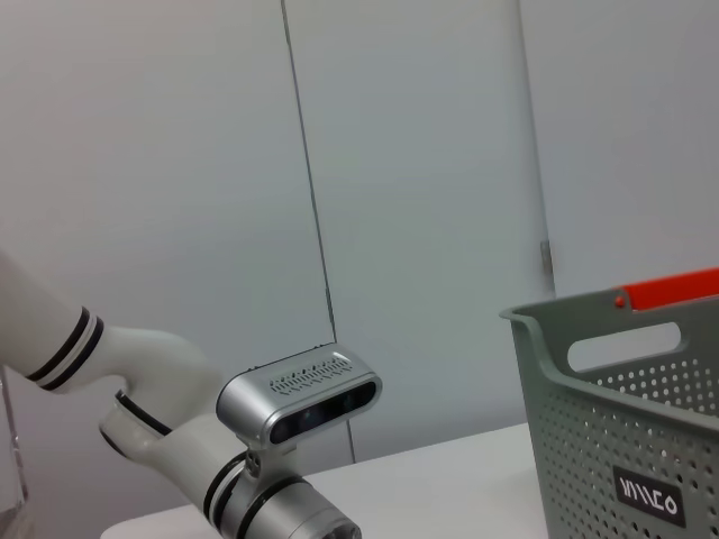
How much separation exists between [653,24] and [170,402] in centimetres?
60.1

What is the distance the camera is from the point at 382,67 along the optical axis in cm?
88.0

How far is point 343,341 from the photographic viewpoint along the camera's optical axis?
0.901m

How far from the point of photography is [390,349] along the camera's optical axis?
908 millimetres

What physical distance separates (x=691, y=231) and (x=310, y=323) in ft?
1.516

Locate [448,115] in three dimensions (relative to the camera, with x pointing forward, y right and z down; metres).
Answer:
(0.893, 0.108, -0.206)

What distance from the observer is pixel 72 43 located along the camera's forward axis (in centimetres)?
83.6

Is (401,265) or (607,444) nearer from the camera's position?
(607,444)

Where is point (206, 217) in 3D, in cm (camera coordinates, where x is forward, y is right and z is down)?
(86.9, -20.5, -7.0)

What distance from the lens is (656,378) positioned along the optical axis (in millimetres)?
586

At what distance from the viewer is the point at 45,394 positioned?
84.9 cm

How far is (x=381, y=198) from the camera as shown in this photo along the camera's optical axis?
35.13 inches

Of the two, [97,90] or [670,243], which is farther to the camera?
[97,90]

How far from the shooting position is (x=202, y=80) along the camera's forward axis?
0.857m

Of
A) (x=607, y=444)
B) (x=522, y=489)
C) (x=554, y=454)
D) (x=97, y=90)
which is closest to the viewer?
(x=607, y=444)

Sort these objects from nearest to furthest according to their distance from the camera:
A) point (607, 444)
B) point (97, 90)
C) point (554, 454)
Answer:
point (607, 444) → point (554, 454) → point (97, 90)

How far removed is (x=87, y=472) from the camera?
86.7cm

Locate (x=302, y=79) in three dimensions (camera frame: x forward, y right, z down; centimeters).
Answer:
(87.0, -8.1, -24.7)

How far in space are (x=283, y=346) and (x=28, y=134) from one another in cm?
40.7

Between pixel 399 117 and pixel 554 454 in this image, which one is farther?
pixel 399 117

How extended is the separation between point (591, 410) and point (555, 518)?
0.410 ft

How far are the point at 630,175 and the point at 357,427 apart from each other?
0.464m

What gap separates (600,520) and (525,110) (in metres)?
0.594
